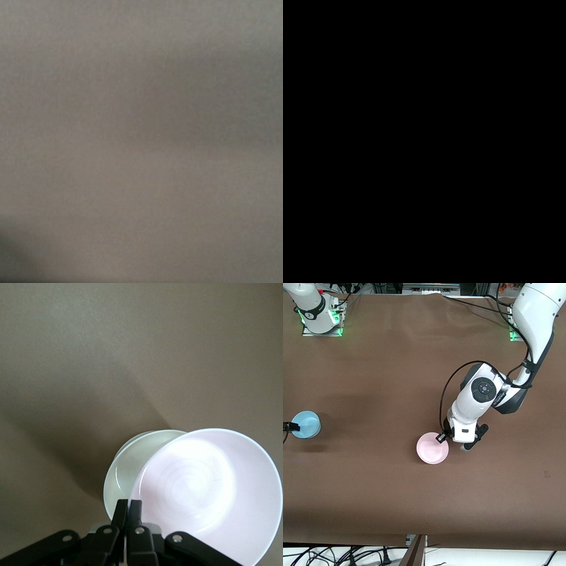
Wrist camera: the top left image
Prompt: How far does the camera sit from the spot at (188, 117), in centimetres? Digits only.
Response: 16.8

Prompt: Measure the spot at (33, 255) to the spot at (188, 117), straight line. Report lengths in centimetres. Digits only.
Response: 7.1

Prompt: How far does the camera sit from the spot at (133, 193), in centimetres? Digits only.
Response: 17.4

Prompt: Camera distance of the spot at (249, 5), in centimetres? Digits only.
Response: 16.1

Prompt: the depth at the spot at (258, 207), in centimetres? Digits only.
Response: 17.6

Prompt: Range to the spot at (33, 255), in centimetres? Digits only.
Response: 17.8

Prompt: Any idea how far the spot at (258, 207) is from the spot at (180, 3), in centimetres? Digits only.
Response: 6.9

